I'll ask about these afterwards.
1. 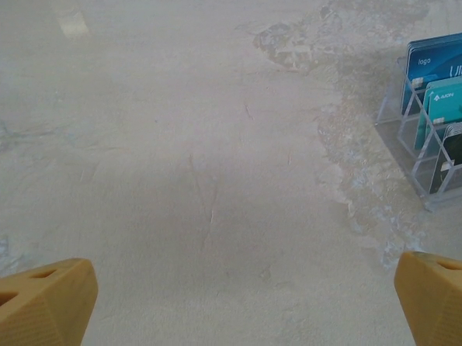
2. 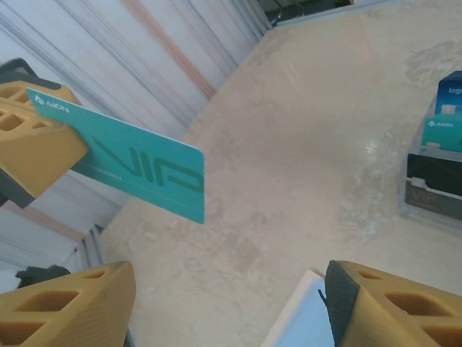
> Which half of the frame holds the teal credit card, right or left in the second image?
Right.
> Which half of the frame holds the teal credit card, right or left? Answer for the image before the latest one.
Right.
